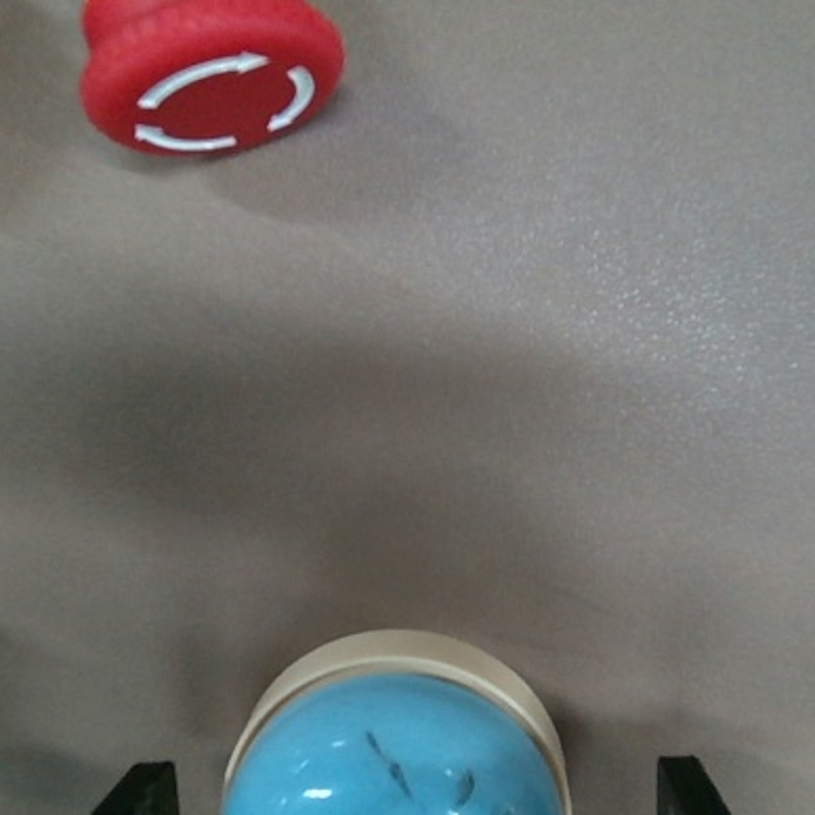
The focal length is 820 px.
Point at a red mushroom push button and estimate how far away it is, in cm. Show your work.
Position in the image: (211, 59)
Edge pixels: (89, 63), (343, 63)
Apparent size = 343 - 89 = 254 px
Real size ~ 3.5 cm
Distance = focal length * real size / apparent size = 820 * 3.5 / 254 = 11.3 cm
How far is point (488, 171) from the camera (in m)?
0.139
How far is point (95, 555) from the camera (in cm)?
14.9
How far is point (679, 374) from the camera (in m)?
0.144
